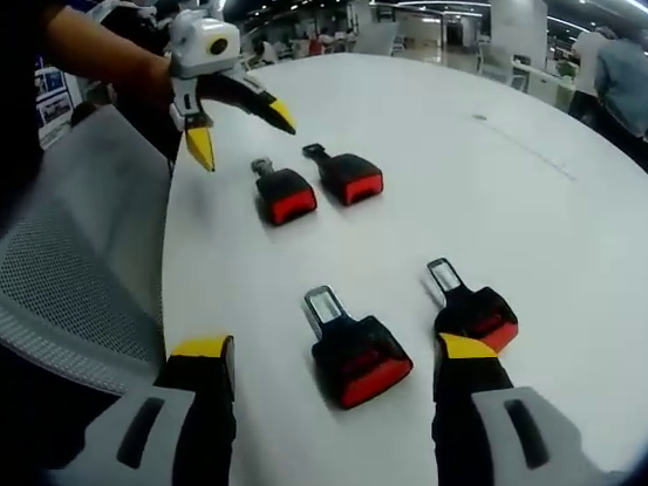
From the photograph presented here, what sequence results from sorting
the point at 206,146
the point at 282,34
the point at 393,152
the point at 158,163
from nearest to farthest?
the point at 206,146 → the point at 393,152 → the point at 158,163 → the point at 282,34

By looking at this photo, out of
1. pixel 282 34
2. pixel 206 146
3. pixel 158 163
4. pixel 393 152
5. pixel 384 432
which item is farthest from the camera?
pixel 282 34

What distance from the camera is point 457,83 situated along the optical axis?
628 millimetres

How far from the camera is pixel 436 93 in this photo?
1.753 ft

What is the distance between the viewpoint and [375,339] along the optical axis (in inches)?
5.38

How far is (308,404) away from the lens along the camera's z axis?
0.448 feet

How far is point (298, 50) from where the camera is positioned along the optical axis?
3.45 m

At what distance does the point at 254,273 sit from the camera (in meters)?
0.22

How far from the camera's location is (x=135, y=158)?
0.33 meters

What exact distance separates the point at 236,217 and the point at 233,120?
1.393 feet

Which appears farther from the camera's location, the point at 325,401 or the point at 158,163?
the point at 158,163

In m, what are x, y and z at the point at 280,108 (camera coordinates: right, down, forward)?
(-0.049, -0.152, 0.249)

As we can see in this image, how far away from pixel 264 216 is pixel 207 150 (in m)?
0.10

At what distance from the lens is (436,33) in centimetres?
321.2

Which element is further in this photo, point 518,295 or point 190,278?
point 190,278

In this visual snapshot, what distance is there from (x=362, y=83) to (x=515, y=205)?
24.64 inches

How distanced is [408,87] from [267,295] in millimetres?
687

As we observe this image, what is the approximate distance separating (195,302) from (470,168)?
1.181ft

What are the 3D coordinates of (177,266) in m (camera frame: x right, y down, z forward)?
(-0.157, 0.027, 0.233)

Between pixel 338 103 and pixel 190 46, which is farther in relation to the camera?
pixel 338 103

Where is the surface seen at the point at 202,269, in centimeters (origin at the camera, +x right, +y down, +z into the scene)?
(-12.1, 2.8, 22.6)

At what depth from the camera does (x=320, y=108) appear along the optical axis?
507mm

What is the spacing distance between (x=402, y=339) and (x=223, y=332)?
0.448 feet
